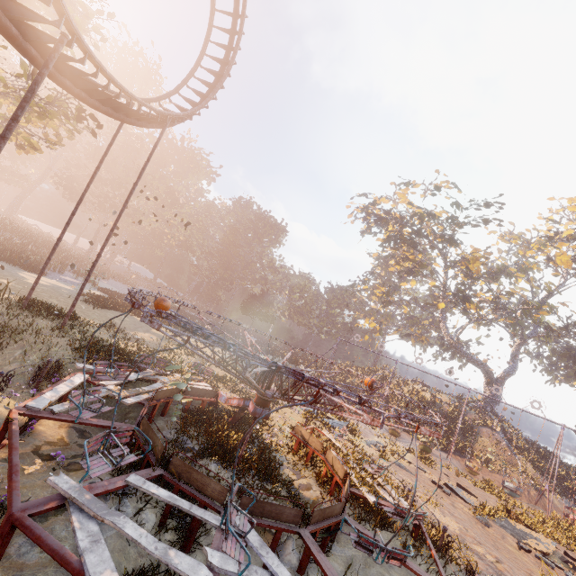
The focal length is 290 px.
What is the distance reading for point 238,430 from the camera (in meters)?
11.3

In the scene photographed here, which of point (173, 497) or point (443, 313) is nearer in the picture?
point (173, 497)

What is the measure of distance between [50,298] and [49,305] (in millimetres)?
4531

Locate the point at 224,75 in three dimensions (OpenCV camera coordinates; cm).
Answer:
(-382, -1281, 1733)

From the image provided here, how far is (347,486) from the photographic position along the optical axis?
862 centimetres

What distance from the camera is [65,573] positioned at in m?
4.54

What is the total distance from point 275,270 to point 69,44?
60386mm

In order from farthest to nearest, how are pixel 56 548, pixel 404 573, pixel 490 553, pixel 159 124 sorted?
pixel 159 124 → pixel 490 553 → pixel 404 573 → pixel 56 548

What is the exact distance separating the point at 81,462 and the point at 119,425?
9.93 ft

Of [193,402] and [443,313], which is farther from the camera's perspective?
[443,313]

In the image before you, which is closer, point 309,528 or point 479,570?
point 309,528

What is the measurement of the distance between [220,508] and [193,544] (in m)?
1.18

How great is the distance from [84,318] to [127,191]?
4776cm

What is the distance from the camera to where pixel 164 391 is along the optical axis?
10.1 m

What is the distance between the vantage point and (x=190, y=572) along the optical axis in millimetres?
4324

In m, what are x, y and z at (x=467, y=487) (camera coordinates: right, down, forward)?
(11.54, 12.82, 18.52)

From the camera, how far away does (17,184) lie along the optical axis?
49.7 meters

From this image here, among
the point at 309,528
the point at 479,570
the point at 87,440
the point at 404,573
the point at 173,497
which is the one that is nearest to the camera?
the point at 87,440

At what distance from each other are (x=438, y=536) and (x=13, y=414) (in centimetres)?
1278

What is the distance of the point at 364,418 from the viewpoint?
542 cm

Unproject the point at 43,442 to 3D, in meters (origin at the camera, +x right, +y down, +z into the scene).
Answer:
(-6.48, 4.09, 7.63)

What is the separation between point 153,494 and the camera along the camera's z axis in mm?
5617

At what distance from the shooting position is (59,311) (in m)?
15.5
